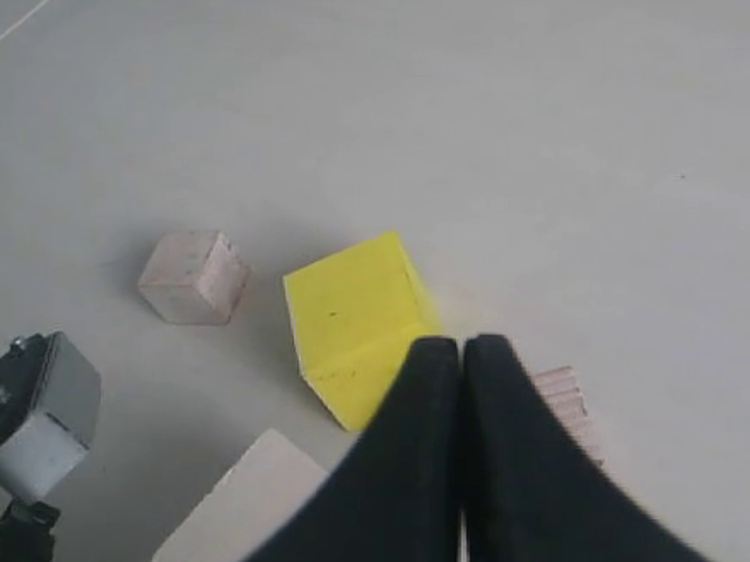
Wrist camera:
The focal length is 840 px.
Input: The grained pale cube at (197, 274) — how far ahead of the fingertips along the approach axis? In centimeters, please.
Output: 32 cm
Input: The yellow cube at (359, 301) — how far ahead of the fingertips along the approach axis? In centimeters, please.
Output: 25 cm
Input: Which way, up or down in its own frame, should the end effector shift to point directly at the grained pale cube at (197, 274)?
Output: Down
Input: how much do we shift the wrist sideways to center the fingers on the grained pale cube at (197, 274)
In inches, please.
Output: Left by 5 in
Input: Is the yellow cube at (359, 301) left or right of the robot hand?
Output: Left
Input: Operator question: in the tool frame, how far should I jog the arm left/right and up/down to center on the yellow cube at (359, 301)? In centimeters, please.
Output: Left by 4 cm, down by 12 cm
